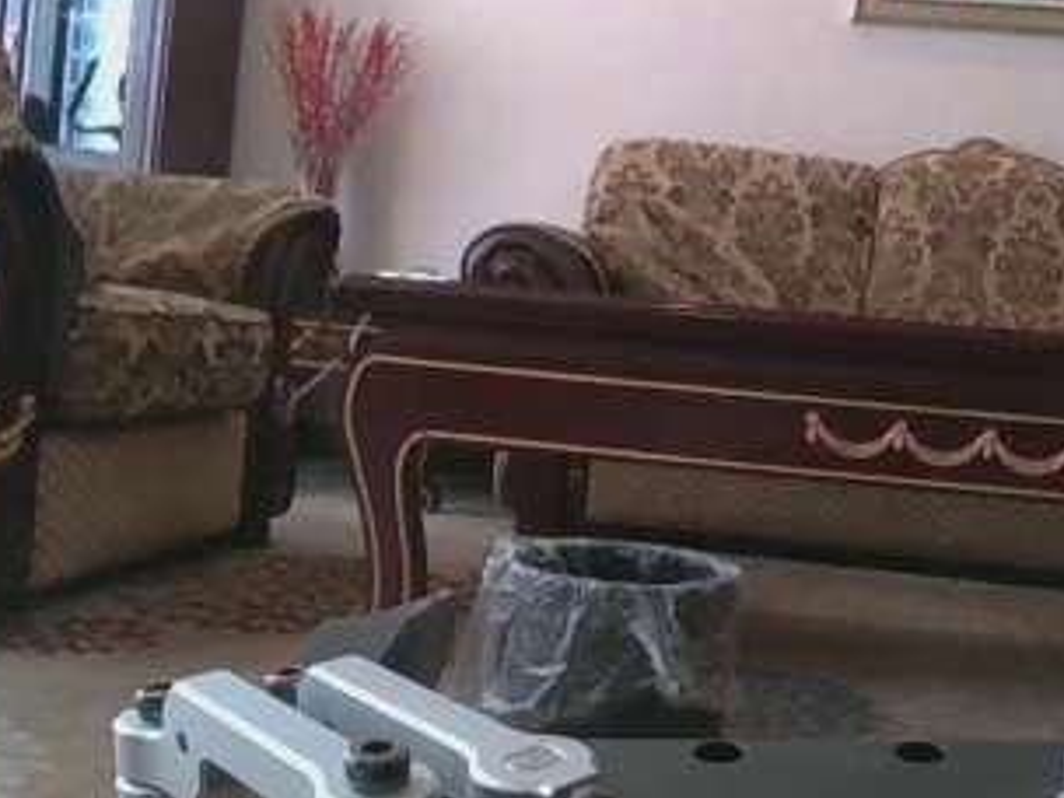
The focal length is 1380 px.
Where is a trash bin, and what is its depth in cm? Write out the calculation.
Pixel: (607, 638)
Edge pixels: (477, 637), (733, 637)
Span in the image = 733 − 477 = 256 px
Real span ≈ 22.4 cm
Distance from the camera = focal length × real span / span in the image = 1380 × 22.4 / 256 = 120.7 cm
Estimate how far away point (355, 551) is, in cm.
255.2
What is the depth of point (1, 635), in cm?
177.3
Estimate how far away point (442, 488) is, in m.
3.067
